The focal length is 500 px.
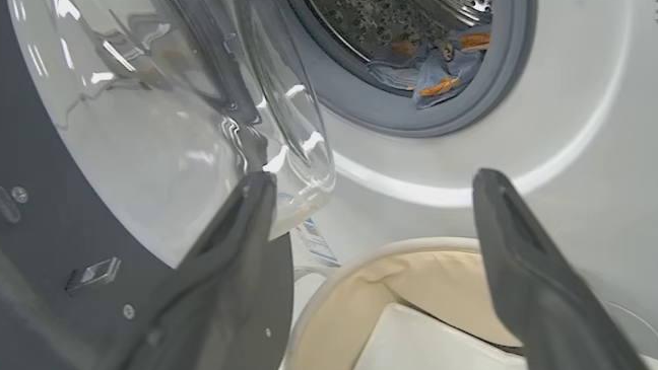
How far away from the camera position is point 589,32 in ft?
1.073

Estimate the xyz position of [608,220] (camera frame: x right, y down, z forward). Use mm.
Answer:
(237, 31, 414)

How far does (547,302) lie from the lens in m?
0.076

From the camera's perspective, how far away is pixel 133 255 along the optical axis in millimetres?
261

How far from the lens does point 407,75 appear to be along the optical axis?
57.6 centimetres

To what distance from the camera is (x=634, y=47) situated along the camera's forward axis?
0.297 metres

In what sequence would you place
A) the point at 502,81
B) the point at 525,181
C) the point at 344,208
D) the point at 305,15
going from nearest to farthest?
the point at 502,81
the point at 525,181
the point at 305,15
the point at 344,208

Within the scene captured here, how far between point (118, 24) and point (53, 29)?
44mm

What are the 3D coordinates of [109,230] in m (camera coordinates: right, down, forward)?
(-0.104, 0.021, 0.251)

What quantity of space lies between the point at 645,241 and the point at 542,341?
40.2 cm

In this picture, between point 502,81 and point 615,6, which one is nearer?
point 615,6

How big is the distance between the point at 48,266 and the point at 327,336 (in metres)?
0.376

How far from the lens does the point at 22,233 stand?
0.680 ft

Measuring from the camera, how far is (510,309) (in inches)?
3.41

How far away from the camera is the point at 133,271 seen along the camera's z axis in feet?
0.849

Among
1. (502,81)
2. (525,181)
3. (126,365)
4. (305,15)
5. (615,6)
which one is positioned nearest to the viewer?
(126,365)

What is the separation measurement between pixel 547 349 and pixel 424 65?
1.695 ft

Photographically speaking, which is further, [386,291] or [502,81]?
[386,291]

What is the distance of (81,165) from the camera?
0.816 feet

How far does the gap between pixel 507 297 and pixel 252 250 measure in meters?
0.045

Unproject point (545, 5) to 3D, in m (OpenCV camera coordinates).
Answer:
(0.155, -0.128, 0.335)

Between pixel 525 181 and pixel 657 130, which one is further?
pixel 525 181

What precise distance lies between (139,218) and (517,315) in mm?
230
